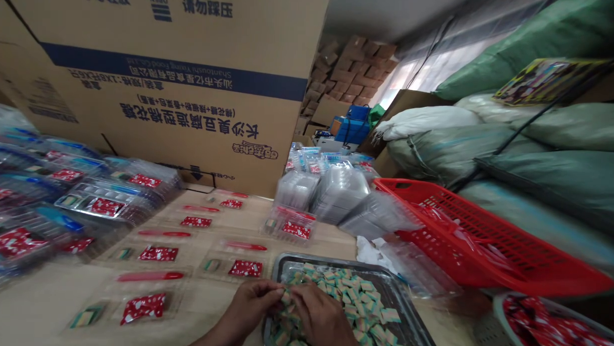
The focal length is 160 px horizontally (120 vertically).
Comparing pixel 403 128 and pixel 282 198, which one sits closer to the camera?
pixel 282 198

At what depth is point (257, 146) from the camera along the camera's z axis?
0.45m

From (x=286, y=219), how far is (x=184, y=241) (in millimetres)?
279

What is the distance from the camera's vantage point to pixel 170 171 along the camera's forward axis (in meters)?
0.44

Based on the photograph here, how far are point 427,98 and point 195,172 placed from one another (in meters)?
1.43

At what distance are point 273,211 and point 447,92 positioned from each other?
51.36 inches

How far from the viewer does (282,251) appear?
41.2 cm

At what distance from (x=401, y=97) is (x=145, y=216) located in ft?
5.32

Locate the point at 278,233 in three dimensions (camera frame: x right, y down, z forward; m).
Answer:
(-0.082, 0.225, 0.436)

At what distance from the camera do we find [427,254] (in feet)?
1.68

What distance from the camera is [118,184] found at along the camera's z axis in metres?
0.34

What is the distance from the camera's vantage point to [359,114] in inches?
66.14

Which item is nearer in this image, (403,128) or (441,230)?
(441,230)

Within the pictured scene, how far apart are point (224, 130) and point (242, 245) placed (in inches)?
16.59

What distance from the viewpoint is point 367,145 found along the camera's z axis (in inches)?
62.91

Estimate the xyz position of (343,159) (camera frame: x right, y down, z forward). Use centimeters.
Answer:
(19.2, -9.9, 93.3)

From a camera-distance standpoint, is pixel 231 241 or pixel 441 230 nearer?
pixel 231 241

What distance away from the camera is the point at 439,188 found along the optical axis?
2.582ft

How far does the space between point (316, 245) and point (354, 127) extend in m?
1.47

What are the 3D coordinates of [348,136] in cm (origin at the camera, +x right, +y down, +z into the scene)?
(39.2, -47.5, 166.4)

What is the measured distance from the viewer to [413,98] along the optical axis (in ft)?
3.85
